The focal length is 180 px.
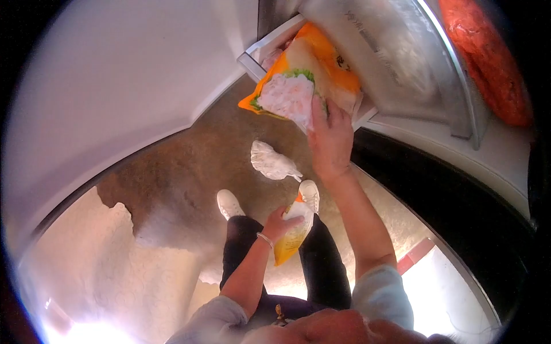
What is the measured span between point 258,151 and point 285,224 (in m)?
0.32

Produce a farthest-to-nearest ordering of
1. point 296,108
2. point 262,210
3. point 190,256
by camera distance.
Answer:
point 262,210 > point 190,256 > point 296,108

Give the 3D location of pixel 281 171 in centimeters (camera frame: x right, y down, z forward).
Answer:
(3.4, -4.2, 70.1)

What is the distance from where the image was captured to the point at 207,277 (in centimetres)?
97.6

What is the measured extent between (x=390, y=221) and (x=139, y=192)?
4.797ft

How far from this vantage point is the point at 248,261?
16.30 inches

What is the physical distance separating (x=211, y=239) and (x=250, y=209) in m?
0.32

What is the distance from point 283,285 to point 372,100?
126.6 cm

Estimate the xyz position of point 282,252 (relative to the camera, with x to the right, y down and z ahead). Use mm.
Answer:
(29, 205, 482)

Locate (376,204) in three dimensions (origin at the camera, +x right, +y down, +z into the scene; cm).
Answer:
(59.9, 12.6, 89.1)

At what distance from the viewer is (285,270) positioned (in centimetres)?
110.5

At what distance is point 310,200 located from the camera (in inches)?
30.11

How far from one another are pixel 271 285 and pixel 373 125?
4.024 ft

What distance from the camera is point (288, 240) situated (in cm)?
48.2

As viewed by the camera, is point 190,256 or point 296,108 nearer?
point 296,108

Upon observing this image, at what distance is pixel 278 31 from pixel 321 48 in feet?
0.33

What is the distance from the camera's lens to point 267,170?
703 millimetres

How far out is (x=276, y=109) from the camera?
10.77 inches

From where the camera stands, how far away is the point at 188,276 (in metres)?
0.48

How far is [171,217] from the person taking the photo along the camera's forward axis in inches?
33.63

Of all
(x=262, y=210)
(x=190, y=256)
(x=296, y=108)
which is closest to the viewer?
(x=296, y=108)

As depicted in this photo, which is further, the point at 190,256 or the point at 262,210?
the point at 262,210
